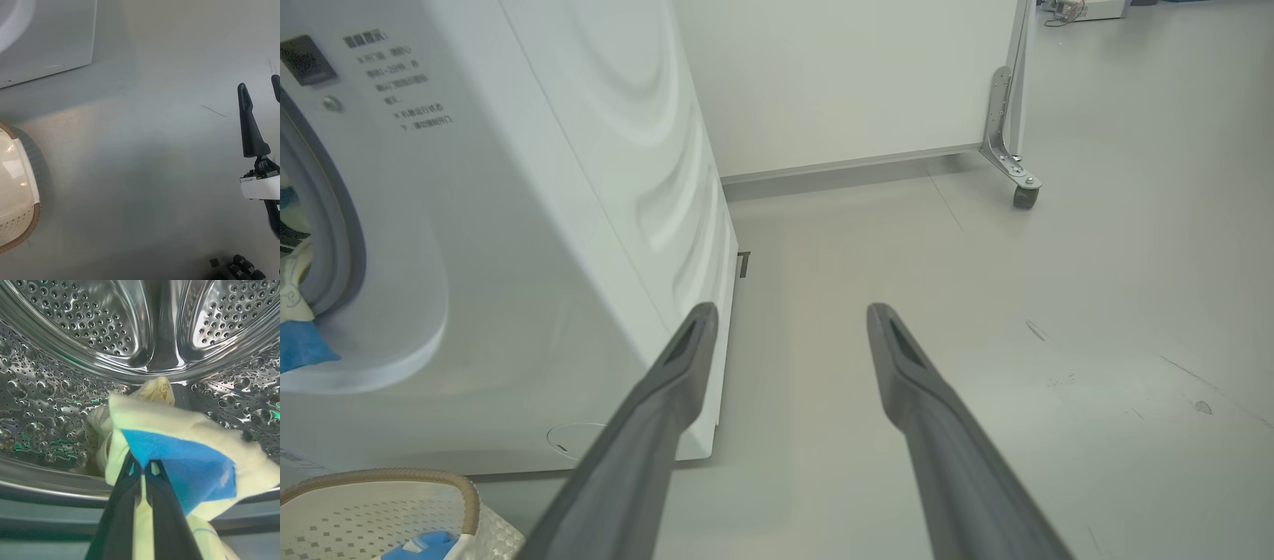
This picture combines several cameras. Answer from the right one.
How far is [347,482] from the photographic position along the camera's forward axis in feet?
1.20

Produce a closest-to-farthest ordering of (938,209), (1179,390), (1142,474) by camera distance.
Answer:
(1142,474) → (1179,390) → (938,209)

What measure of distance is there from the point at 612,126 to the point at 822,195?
0.71 meters

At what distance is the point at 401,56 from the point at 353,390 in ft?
1.10

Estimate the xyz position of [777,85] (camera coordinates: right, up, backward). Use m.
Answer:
(0.012, 0.444, -0.753)

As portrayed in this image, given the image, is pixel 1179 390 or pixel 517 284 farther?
pixel 1179 390

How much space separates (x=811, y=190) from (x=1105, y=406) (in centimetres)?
75.3

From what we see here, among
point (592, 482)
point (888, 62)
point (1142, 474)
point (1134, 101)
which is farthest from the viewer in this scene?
point (1134, 101)

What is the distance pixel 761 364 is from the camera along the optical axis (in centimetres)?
57.9

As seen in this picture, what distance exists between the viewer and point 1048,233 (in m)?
0.69

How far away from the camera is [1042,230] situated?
698 millimetres

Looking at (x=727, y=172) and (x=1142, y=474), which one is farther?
(x=727, y=172)

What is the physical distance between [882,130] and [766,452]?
697mm

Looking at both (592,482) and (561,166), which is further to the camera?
(561,166)

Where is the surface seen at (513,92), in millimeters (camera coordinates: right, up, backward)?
(-138, 115, -200)

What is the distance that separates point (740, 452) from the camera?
1.571 ft

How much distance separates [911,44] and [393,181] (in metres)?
0.81

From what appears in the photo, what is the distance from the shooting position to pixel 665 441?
0.07 metres

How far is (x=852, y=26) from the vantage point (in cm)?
68.8

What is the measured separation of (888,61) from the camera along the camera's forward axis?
2.378 ft

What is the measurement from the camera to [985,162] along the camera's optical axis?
3.077 feet

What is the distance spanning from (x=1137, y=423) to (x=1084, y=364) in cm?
9.0

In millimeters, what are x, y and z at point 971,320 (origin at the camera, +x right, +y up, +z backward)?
(304, -17, -570)
